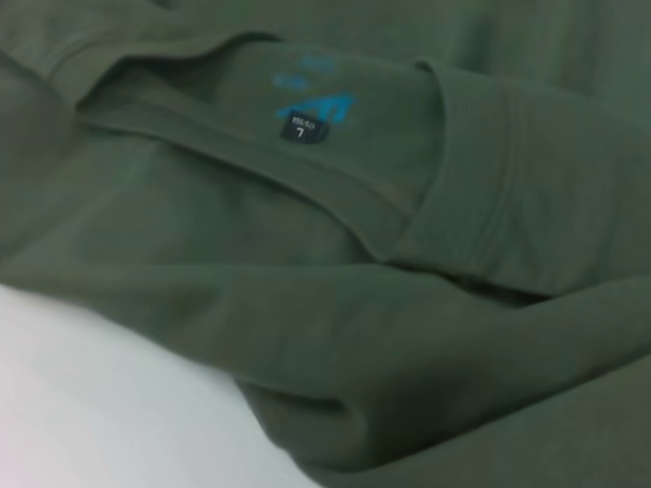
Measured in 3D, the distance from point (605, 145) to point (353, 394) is 13.4 cm.
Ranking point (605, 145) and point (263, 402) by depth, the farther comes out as point (605, 145).
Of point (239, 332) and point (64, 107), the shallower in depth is point (239, 332).
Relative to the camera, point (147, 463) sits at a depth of 22.9 cm.
